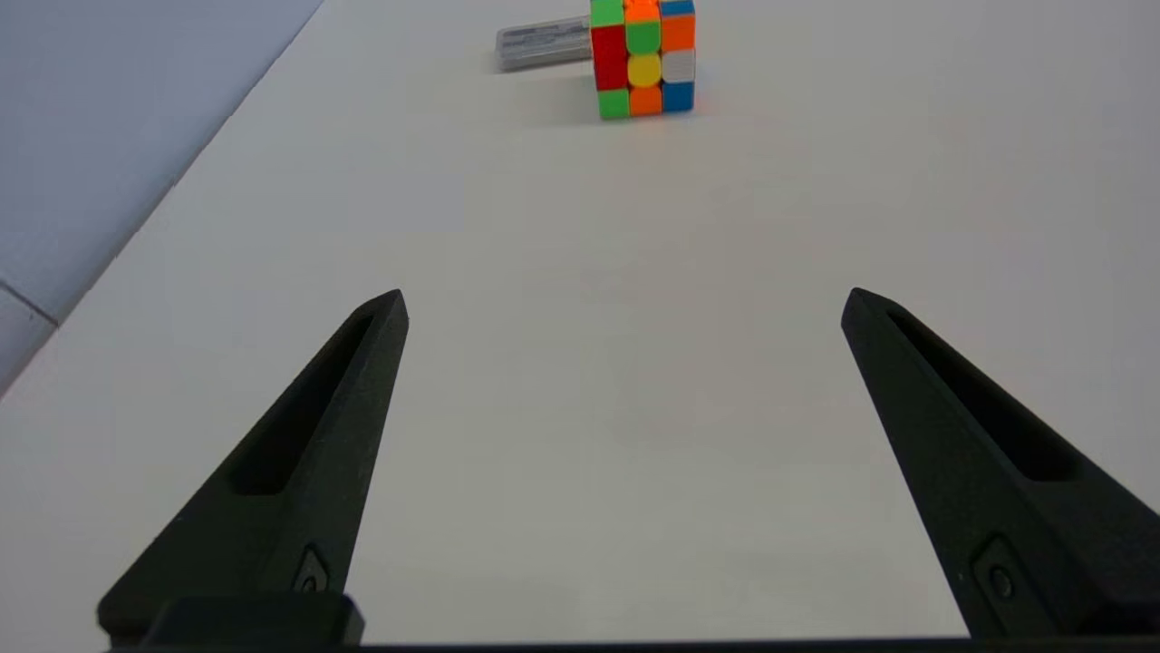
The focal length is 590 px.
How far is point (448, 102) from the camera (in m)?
0.39
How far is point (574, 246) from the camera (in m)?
0.29
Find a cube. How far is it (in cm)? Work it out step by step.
Pixel: (642, 28)
Opposite edges: (594, 59), (694, 59)
Apparent span = 694 - 594 = 100 px
Real span ~ 5.5 cm
Distance = focal length * real span / apparent span = 590 * 5.5 / 100 = 32.5 cm
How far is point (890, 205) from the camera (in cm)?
27.8
